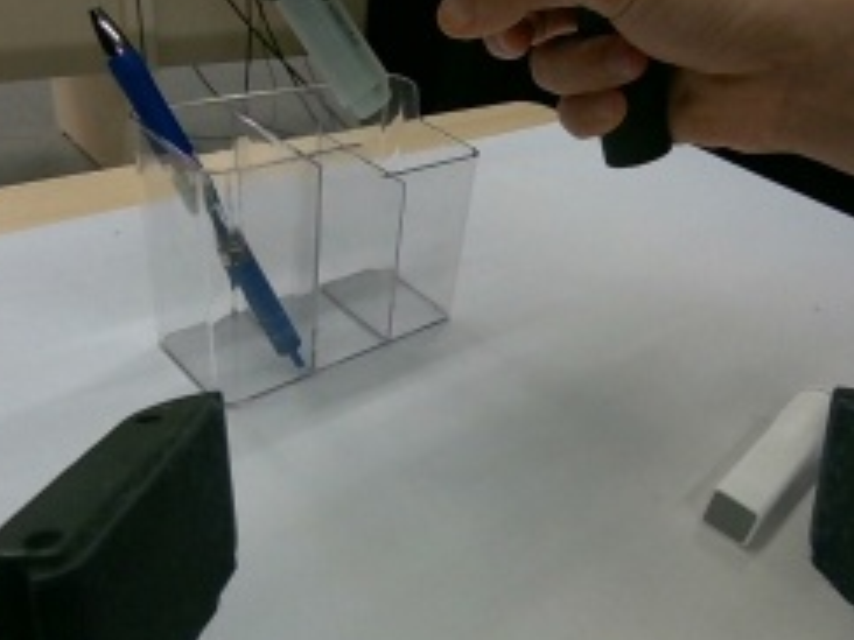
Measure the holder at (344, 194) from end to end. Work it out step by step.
True span ≈ 13.1 cm
Edges: (152, 258), (465, 219)
Span in the image = sqrt((465 - 152)^2 + (258 - 219)^2) = 315 px
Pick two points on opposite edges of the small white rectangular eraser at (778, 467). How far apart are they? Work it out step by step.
True span ≈ 2.5 cm
Edges: (752, 444), (802, 488)
Span in the image = sqrt((802 - 752)^2 + (488 - 444)^2) = 67 px
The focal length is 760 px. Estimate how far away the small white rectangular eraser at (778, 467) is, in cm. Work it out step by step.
Depth = focal length * true span / span in the image = 760 * 2.5 / 67 = 28.4 cm
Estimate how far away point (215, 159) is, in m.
0.299
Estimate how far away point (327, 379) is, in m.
0.327
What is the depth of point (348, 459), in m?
0.290
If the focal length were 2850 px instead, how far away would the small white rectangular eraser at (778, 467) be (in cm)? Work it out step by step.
Depth = focal length * true span / span in the image = 2850 * 2.5 / 67 = 106.3 cm
